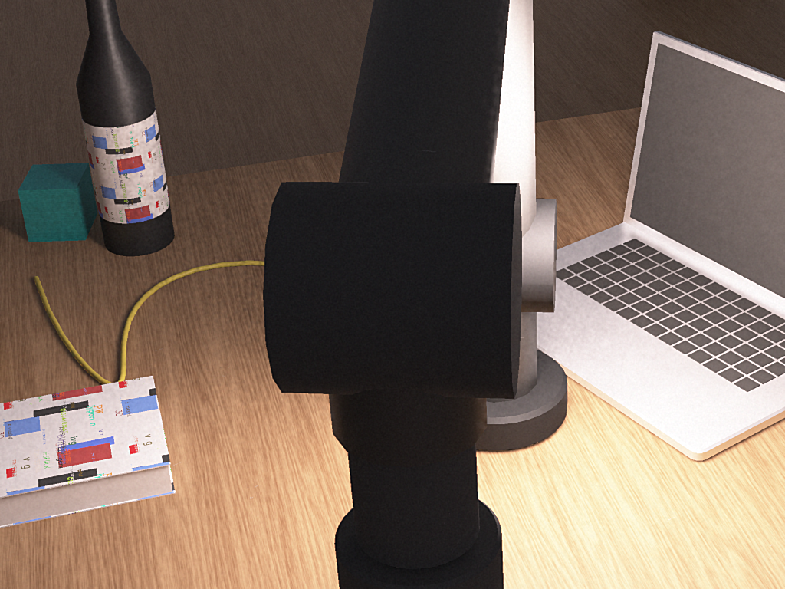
the laptop at (687, 261) distance to camera (centimeters): 146
the cube at (58, 202) camera range (centimeters): 157
the spot at (176, 166) distance from viewpoint (centimeters): 340
the spot at (454, 222) distance from viewpoint (centimeters): 60
depth of the spot at (686, 398) (centimeters): 126
